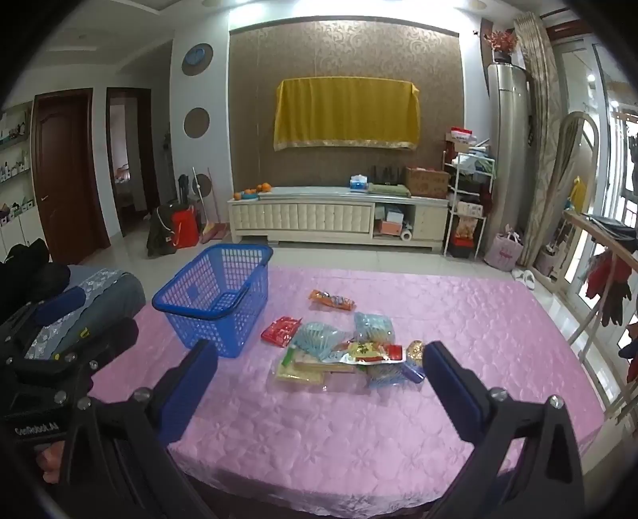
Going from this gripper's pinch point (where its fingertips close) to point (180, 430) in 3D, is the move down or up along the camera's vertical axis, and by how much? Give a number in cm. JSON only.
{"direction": "down", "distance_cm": 2.2}

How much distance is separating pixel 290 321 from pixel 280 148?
67.16 inches

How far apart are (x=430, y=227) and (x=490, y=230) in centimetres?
52.1

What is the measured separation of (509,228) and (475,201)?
37.9cm

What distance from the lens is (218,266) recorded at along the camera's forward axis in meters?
0.569

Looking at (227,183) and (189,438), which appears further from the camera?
(227,183)

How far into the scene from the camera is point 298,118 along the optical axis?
5.381 ft

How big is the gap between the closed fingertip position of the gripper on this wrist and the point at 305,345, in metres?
0.286

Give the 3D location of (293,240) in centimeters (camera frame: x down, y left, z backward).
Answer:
(-24.9, 20.0, -186.3)

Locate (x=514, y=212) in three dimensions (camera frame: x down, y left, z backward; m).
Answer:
(-0.470, -1.540, -1.434)

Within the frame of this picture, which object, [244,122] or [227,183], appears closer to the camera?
[244,122]

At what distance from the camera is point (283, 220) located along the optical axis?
1801mm

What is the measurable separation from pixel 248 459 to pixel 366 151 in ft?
6.630

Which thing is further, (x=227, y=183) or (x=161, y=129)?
(x=161, y=129)

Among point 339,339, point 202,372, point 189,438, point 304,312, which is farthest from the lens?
point 304,312

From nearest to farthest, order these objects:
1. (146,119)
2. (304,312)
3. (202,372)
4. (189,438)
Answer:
(202,372)
(189,438)
(304,312)
(146,119)

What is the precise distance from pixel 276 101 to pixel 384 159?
1026mm

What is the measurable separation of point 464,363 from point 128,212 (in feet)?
14.220

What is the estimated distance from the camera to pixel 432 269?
1.541 metres

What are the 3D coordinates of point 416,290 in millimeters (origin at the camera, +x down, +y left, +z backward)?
(44, -246, -589)

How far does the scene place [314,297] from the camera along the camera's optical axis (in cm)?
54.4

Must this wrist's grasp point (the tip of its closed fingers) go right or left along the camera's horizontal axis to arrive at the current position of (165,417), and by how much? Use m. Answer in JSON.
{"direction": "left", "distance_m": 0.053}

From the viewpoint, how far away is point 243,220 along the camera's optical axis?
72.12 inches

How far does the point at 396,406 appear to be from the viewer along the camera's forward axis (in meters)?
0.317

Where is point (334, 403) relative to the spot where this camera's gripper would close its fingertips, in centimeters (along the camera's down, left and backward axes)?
(16.0, -2.1, -20.1)

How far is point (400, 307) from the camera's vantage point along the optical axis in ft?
1.745

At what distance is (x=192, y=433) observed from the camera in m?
0.266
